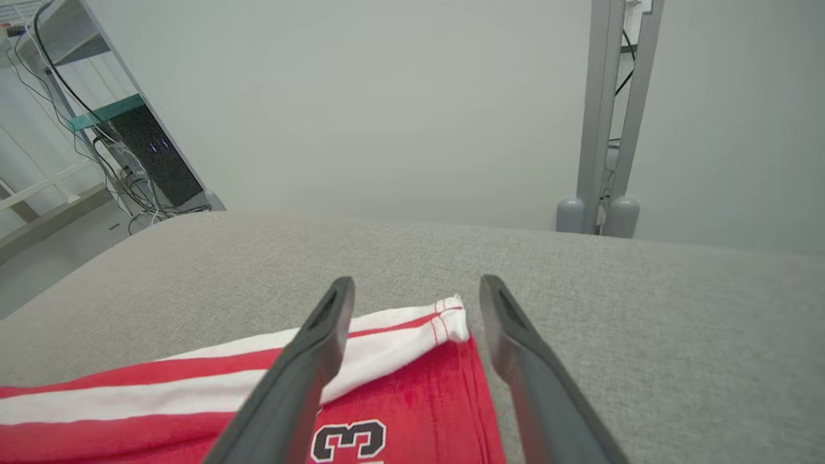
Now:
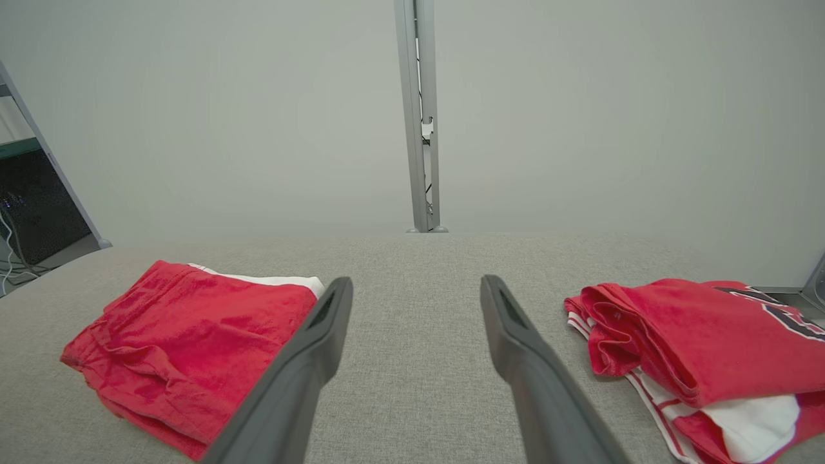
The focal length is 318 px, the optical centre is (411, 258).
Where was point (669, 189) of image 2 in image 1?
out of view
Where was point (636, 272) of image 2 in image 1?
out of view
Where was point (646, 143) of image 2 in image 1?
out of view
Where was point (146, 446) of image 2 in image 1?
out of view
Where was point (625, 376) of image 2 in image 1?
out of view
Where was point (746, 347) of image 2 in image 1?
out of view
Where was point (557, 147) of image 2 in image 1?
out of view
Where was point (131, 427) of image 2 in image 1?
out of view
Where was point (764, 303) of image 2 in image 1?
out of view
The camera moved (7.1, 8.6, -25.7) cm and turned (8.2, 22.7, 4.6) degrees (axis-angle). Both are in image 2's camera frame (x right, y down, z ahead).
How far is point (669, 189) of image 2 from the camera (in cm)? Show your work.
Same point in image 1: out of view, so can't triangulate
Depth ≈ 70.2 cm
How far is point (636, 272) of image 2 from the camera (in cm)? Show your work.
Same point in image 1: out of view, so can't triangulate
Depth ≈ 37.5 cm
